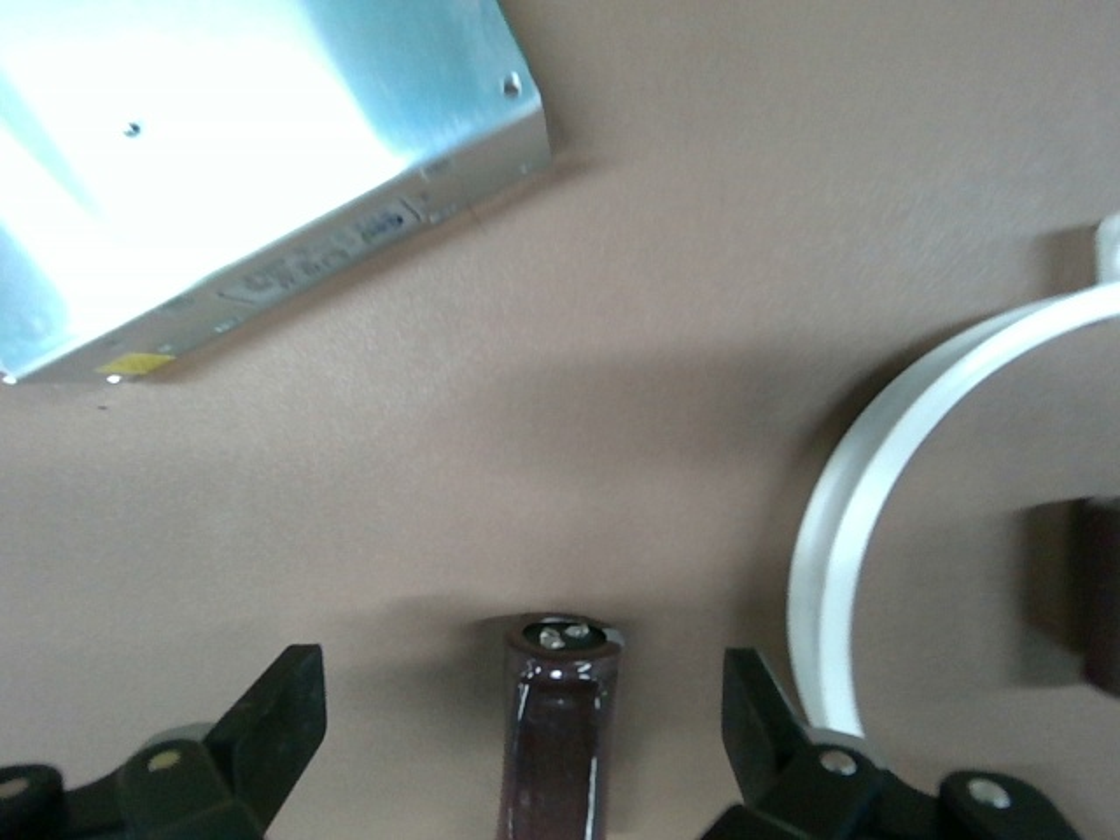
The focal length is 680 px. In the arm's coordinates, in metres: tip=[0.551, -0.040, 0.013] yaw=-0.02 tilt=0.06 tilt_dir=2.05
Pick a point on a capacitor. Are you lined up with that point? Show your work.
Capacitor: at (560, 721)
Where the gripper would land: (523, 684)
Error right in the picture ≈ 0.009 m
Error up in the picture ≈ -0.007 m
Picture right, in the arm's axes = (cos(yaw), sin(yaw)) = (cos(-0.02), sin(-0.02)) = (1.000, -0.020)
Picture up, in the arm's axes = (-sin(yaw), cos(yaw)) = (0.020, 1.000)
Move = error right × picture right + error up × picture up = 0.009 × (1.000, -0.020) + (-0.007) × (0.020, 1.000) = (0.009, -0.007) m
Target = tip + move = (0.551, -0.040) + (0.009, -0.007) = (0.560, -0.047) m
Length of the move = √(0.009² + (-0.007)²) = 0.011 m
Lined up (within 0.02 m)? 0.011 < 0.02, so yes
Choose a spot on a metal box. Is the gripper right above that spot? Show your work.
Metal box: at (228, 160)
Where the gripper would land: (523, 684)
Error right in the picture ≈ -0.056 m
Error up in the picture ≈ 0.120 m
Picture right, in the arm's axes = (cos(yaw), sin(yaw)) = (cos(-0.02), sin(-0.02)) = (1.000, -0.020)
Picture up, in the arm's axes = (-sin(yaw), cos(yaw)) = (0.020, 1.000)
Move = error right × picture right + error up × picture up = -0.056 × (1.000, -0.020) + 0.120 × (0.020, 1.000) = (-0.054, 0.121) m
Target = tip + move = (0.551, -0.040) + (-0.054, 0.121) = (0.497, 0.081) m
Length of the move = √((-0.054)² + 0.121²) = 0.133 m
Lined up (within 0.02 m)? 0.133 ≥ 0.02, so no
